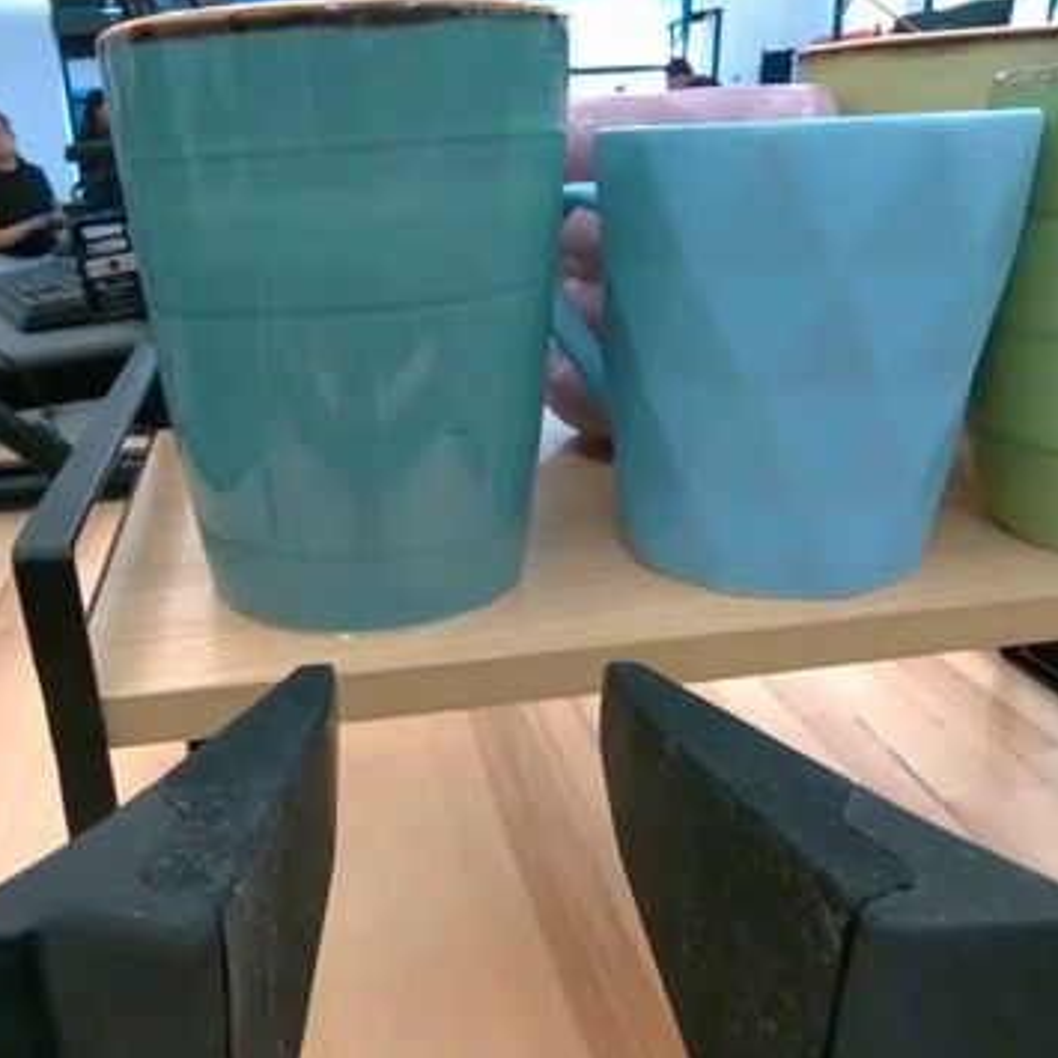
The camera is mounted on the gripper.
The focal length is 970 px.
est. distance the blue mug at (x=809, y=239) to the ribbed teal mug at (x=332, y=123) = 94 mm
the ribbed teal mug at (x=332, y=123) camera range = 164 mm
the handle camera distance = 252 mm
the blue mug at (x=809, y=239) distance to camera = 186 mm
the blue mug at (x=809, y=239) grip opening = 92 mm
